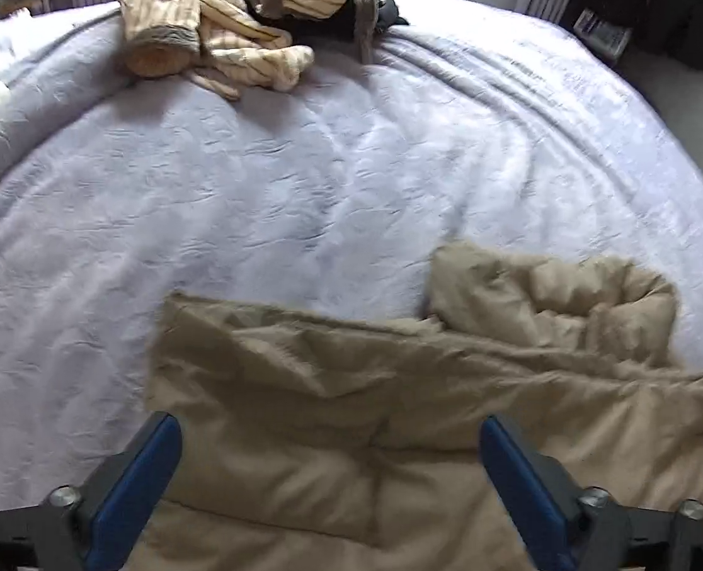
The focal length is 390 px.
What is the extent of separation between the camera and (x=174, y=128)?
40.2cm

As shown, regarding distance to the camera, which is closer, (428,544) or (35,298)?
(428,544)

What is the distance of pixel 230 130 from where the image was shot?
405mm

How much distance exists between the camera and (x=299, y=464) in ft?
0.656

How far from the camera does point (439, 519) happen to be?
0.192 meters

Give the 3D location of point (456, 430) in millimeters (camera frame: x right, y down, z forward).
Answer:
(63, 85, 215)

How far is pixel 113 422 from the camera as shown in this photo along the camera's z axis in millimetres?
224

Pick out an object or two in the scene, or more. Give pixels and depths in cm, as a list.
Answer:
- tan puffer jacket (388, 456): 21.9 cm
- lavender bedspread (262, 204): 34.5 cm

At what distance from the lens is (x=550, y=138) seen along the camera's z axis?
0.503 m

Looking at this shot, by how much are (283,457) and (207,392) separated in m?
0.056

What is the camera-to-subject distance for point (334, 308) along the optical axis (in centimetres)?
29.3

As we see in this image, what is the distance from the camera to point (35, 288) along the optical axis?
0.269 metres

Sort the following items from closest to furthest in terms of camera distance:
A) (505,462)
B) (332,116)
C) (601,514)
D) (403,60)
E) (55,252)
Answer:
(601,514), (505,462), (55,252), (332,116), (403,60)

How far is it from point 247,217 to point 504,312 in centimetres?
22.7

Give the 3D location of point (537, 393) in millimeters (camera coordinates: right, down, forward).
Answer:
(115, 64, 215)

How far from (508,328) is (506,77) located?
1.842 ft

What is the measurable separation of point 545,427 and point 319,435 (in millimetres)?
142

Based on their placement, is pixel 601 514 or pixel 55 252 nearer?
pixel 601 514
